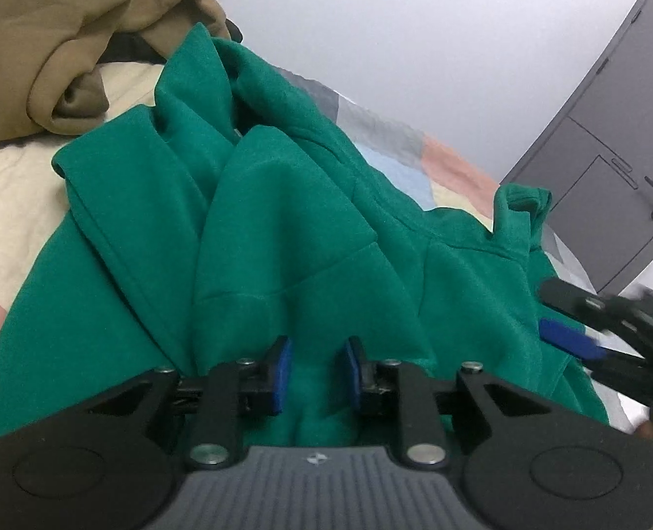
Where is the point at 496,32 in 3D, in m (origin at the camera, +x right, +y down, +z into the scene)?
(0.736, -1.005, 1.209)

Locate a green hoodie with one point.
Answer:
(299,225)

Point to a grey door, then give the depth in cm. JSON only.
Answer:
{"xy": [623, 147], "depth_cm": 111.6}

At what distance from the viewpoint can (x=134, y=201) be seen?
6.43 inches

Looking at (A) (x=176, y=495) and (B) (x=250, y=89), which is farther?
(B) (x=250, y=89)

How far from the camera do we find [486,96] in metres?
1.428

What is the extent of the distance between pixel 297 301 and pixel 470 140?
170.9cm

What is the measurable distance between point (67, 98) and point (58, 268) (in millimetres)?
191

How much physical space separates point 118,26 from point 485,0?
1457 millimetres

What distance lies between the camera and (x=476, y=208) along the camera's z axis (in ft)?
1.871

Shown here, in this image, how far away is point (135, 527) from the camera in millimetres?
38

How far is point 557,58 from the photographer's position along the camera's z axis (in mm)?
1257

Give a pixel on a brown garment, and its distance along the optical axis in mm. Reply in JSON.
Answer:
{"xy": [49, 50], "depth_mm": 192}

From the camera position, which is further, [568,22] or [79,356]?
[568,22]

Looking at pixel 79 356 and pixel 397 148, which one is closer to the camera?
pixel 79 356

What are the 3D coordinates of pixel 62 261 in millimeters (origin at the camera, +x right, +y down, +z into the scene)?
(-125, -2, 140)

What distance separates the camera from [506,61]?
1302 mm

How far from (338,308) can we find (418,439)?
96 millimetres

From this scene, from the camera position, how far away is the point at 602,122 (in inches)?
48.13

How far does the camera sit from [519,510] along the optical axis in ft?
0.136
